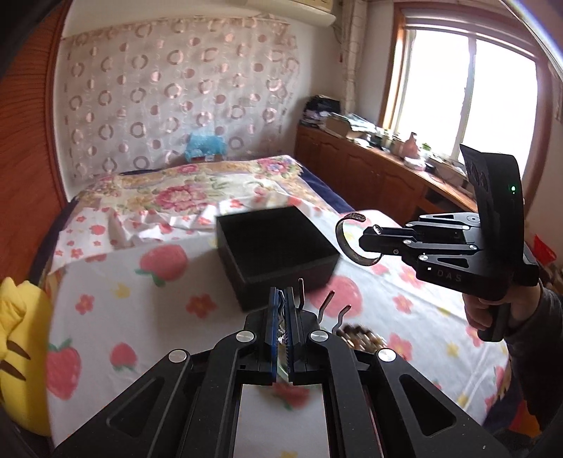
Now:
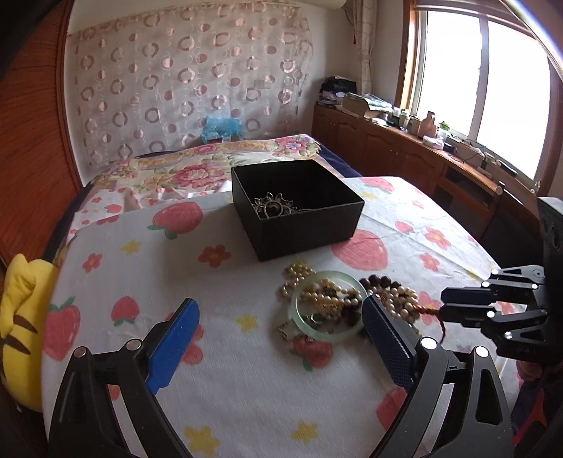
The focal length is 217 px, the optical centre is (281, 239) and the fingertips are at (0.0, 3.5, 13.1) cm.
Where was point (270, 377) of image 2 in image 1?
[256, 416]
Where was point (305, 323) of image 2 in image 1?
[286, 373]
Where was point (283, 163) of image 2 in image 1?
[264, 211]
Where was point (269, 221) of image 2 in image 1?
[252, 284]
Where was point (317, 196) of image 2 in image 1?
[296, 243]
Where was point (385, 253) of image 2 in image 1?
[359, 299]
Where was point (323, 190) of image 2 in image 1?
[301, 238]
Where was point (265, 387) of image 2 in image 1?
[252, 424]
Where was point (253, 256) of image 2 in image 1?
[236, 306]
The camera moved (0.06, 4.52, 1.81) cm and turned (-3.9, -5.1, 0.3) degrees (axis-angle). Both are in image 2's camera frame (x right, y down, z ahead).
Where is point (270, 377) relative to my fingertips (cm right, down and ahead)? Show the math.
Same point in image 1: (256, 416)
Lens distortion: too large to triangulate
Estimated depth ≈ 14.2 cm
Right of the camera ≈ -0.9 cm
Down from the camera ≈ 10.5 cm
From the fingertips = (right, down, depth) - fingertips = (-0.9, 10.5, 14.2) - (0.0, 3.5, 13.1) = (-0.9, 7.0, 1.1) cm
If I closed now, would that point be between the fingertips? no
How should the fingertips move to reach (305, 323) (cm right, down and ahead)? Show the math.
Same point in image 1: (286, 373)
Lens distortion: too large to triangulate
Estimated depth ≈ 16.9 cm
Right of the camera ≈ 2.0 cm
Down from the camera ≈ 6.9 cm
From the fingertips = (right, down, depth) - fingertips = (2.0, 6.9, 16.9) - (0.0, 3.5, 13.1) = (2.0, 3.4, 3.8) cm
If I closed now, would that point be between the fingertips? no
